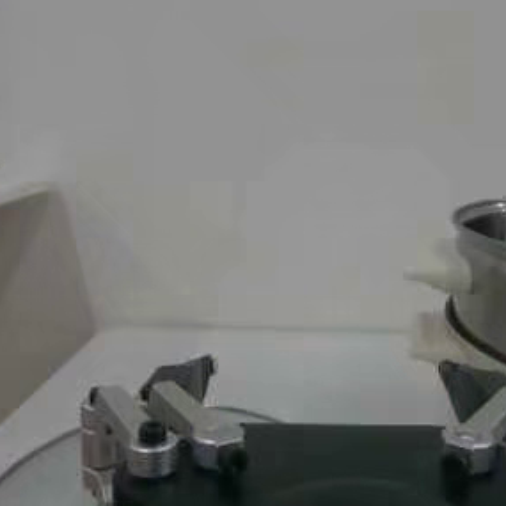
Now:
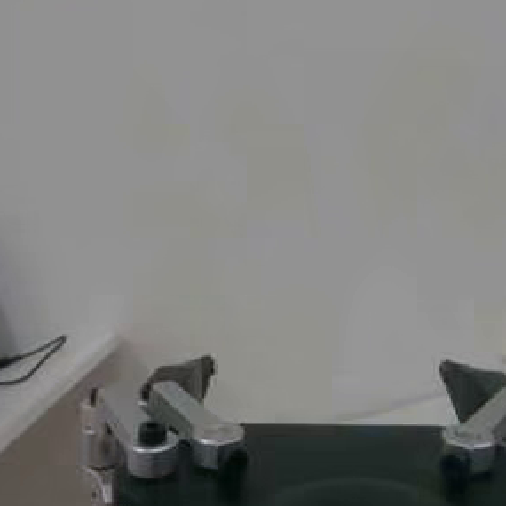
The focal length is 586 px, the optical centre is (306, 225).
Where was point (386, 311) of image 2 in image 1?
[316, 237]
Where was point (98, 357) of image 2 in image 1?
[23, 192]
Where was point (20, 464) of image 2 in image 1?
out of view
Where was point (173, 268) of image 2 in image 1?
[123, 132]
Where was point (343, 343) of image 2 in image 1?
[266, 255]
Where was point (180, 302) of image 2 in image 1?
[120, 167]
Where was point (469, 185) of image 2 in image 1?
[432, 141]
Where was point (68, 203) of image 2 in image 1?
[37, 33]
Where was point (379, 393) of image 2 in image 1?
[285, 311]
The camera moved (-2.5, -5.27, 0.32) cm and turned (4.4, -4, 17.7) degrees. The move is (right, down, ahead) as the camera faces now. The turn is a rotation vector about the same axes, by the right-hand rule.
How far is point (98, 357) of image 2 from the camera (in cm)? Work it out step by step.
Same point in image 1: (23, 192)
Lens distortion: small
With the camera's turn undone = (23, 192) rotated by (-4.4, 4, -17.7) degrees = (80, 316)
Parallax in y = 316 - 357 = -41 px
Pixels from centre = 316 - 225 = 91 px
Depth = (focal length * move down - pixels from centre * move ahead) / parallax = (586 * (-5.27) - 91 * 0.32) / (-41) = (-3088.22 - 29.12) / (-41) = -3117.34 / (-41) = 76.0 cm
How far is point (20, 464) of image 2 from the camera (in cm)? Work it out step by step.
Same point in image 1: out of view, so can't triangulate
Depth: about 85.7 cm
